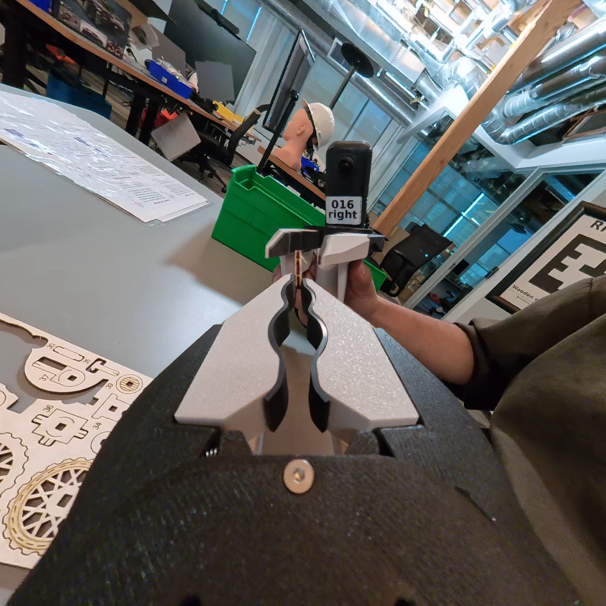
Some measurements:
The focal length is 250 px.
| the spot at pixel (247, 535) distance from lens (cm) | 4 |
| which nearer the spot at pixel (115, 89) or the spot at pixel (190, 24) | spot at pixel (115, 89) |
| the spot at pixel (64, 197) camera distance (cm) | 26 |
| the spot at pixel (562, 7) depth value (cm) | 193 |
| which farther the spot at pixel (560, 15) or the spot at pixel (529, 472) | spot at pixel (560, 15) |
